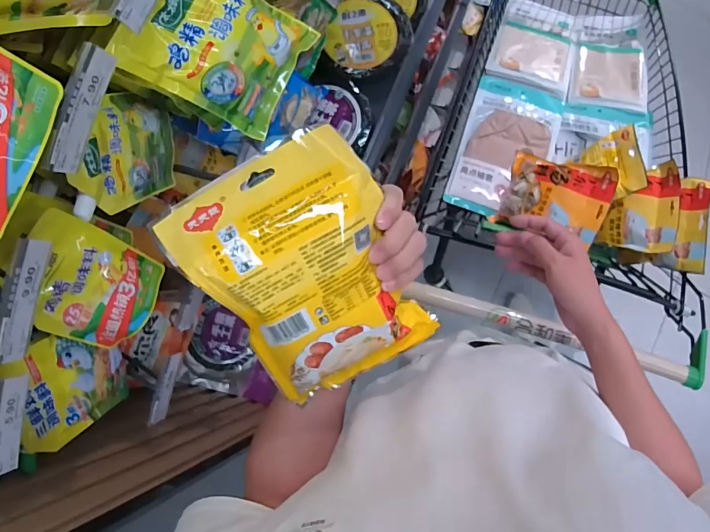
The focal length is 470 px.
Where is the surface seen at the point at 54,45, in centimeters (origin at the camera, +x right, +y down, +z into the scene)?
(-30.9, -25.5, 38.8)

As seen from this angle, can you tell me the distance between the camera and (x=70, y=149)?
303 mm

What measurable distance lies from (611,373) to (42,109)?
545 millimetres

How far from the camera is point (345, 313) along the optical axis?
1.243 ft

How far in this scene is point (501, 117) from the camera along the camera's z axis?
95.1 cm

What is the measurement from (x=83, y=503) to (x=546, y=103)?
1.111m

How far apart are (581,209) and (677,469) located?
517 mm

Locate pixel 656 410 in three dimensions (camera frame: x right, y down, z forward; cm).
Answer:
(31.3, 13.2, 39.2)

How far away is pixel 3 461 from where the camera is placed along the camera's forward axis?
302 millimetres

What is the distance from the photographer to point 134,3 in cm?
30.1

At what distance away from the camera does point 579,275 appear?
1.542ft

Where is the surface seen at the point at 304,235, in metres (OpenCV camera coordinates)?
(-0.038, -0.023, 0.356)

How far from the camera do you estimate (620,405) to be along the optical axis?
405 millimetres

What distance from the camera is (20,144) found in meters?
0.230

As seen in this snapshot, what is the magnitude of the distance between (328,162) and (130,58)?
209 millimetres

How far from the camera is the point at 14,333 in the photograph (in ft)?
0.974
